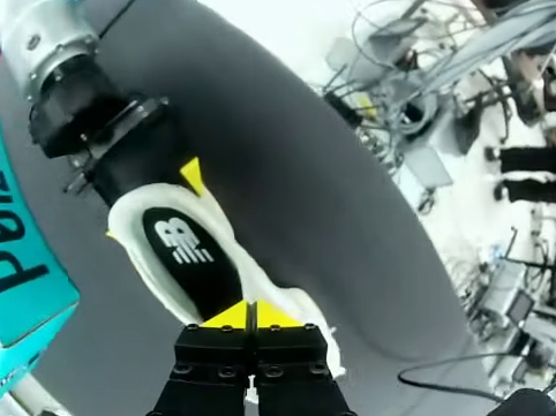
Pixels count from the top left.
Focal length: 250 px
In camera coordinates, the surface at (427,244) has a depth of 30.9 cm.
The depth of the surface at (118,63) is 23.6 cm.
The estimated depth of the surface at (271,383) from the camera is 6.2 cm.
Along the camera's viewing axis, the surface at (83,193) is 18.2 cm out.
